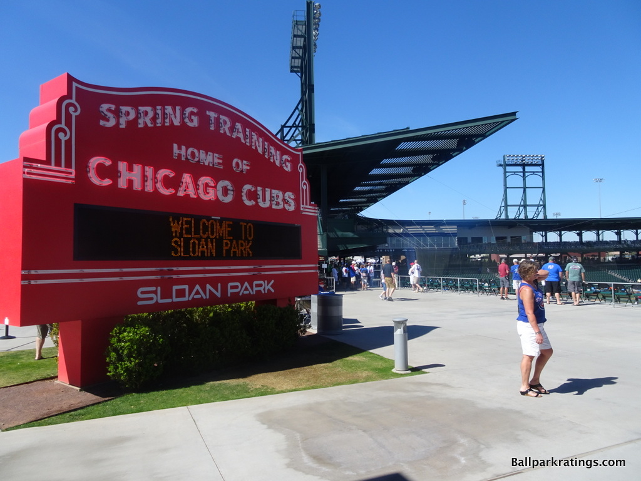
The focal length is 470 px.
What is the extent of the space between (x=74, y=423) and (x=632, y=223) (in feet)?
202

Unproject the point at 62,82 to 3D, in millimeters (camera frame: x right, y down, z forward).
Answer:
(-3831, -2336, 6957)

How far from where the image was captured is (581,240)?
57.6m

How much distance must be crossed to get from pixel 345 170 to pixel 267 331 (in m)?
23.3

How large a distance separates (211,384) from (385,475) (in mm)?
4055

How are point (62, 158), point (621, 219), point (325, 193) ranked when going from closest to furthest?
1. point (62, 158)
2. point (325, 193)
3. point (621, 219)

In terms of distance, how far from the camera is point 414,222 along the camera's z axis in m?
48.2

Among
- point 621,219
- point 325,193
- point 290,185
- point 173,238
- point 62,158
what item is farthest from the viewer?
point 621,219

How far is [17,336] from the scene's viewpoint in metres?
13.3

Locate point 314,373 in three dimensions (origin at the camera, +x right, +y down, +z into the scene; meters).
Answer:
(-0.10, 2.28, 8.05)

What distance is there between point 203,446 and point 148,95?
5873 mm

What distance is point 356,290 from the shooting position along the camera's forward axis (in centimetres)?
2641

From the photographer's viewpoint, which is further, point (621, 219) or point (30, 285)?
point (621, 219)

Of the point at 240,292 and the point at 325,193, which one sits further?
the point at 325,193

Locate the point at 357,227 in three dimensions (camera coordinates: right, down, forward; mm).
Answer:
(3634, -1335, 46531)

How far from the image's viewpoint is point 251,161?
977cm

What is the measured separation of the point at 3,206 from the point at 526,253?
4667 cm

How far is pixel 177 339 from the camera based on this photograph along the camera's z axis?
786 centimetres

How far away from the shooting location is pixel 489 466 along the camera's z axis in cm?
427

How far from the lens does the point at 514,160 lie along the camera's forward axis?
258ft

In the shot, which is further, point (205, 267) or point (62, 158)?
point (205, 267)

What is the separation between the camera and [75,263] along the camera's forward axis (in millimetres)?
6754

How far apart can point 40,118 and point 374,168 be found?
2576cm
